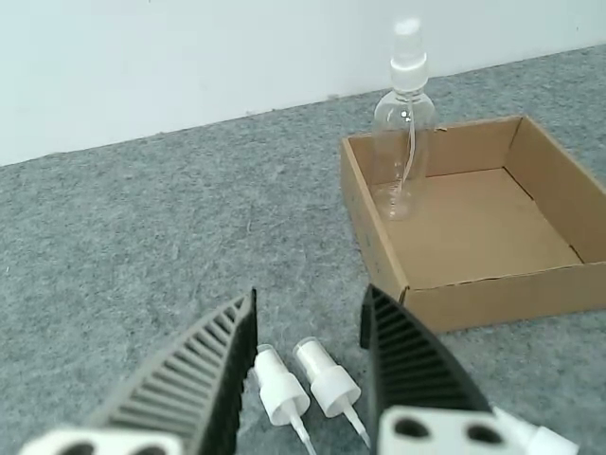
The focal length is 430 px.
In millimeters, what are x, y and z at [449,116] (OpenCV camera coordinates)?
(167, -132, 487)

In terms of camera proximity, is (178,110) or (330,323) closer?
(330,323)

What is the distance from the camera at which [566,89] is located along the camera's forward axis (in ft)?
1.648

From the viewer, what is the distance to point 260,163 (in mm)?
452

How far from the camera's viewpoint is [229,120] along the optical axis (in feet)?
1.674

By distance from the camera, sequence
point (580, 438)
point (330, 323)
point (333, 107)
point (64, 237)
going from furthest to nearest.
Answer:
point (333, 107)
point (64, 237)
point (330, 323)
point (580, 438)

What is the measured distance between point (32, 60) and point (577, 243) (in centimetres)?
54.4

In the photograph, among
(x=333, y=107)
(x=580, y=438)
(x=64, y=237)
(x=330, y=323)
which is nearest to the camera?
(x=580, y=438)

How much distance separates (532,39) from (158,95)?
481 mm

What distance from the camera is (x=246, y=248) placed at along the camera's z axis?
36.8 cm

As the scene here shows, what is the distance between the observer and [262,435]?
9.96 inches

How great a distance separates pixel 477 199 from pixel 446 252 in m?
0.073

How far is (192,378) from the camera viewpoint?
91 mm

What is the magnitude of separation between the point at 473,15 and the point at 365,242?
363 millimetres

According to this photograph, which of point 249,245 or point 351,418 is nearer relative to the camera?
point 351,418

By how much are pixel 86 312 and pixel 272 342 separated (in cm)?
14.8

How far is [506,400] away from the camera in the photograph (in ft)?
0.808

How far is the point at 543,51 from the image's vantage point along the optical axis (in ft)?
1.883

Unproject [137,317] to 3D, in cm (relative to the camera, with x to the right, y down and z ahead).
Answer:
(-12.5, 6.5, 32.6)

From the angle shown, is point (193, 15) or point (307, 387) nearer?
point (307, 387)

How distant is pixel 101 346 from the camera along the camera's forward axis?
12.16 inches

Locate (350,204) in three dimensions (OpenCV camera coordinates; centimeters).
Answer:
(4.3, -2.4, 37.3)

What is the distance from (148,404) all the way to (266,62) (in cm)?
48.2
